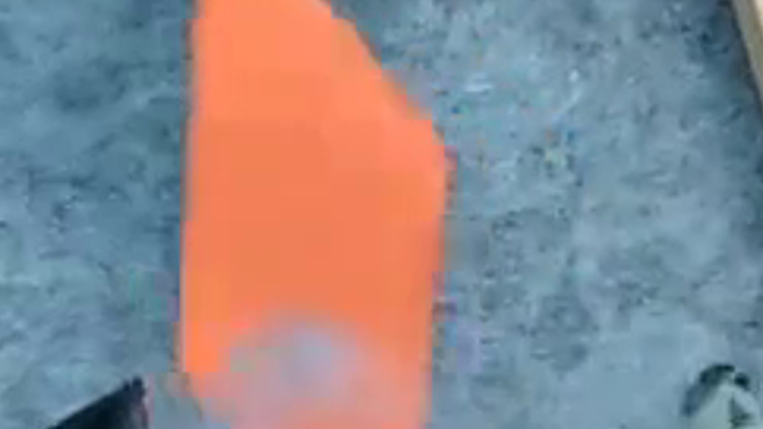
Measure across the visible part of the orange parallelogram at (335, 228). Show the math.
Real span ~ 2.6 cm
Edge pixels: (181, 223), (442, 233)
Span in pixels = sqrt((442 - 181)**2 + (233 - 223)**2) = 261 px
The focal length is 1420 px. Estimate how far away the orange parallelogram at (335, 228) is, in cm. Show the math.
Distance = focal length * real span / span in pixels = 1420 * 2.6 / 261 = 14.1 cm
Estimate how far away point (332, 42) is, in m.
0.135
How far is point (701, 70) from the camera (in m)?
0.140
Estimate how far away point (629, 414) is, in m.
0.153
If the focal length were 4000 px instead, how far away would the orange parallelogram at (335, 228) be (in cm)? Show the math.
Distance = focal length * real span / span in pixels = 4000 * 2.6 / 261 = 39.8 cm
